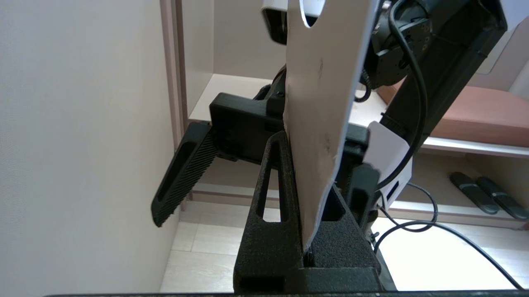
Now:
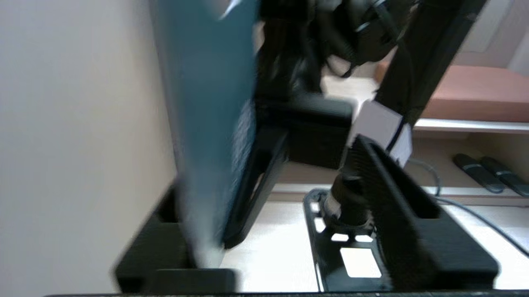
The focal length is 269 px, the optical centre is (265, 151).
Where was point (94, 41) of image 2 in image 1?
[108, 42]
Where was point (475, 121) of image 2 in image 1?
[475, 142]
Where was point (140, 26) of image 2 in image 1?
[153, 27]
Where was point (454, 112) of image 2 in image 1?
[455, 132]
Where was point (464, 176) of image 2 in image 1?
[460, 195]
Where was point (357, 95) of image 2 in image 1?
[360, 107]
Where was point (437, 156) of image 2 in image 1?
[434, 173]
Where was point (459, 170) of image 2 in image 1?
[455, 189]
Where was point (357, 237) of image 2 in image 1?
hidden
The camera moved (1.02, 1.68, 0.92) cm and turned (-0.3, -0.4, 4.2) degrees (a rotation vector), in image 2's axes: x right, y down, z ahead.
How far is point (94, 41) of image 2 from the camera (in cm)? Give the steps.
Same point in image 1: (108, 42)
Lens distortion: small
Corrected for the turn = (108, 42) rotated by (0.3, 0.4, -4.2) degrees = (103, 53)
Disparity in y = 53 - 41 = 12 px
Pixels from centre = 53 - 151 = -98 px
Depth = (focal length * move down - pixels from centre * move ahead) / disparity = (269 * 1.68 - (-98) * 0.92) / 12 = (451.92 - (-90.16)) / 12 = 542.08 / 12 = 45.2 cm
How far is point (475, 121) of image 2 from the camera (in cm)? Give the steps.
Same point in image 1: (475, 142)
Lens distortion: small
Corrected for the turn = (475, 142) rotated by (0.3, 0.4, -4.2) degrees = (477, 125)
Disparity in y = 125 - 121 = 4 px, too small to triangulate
Depth: about 104.8 cm
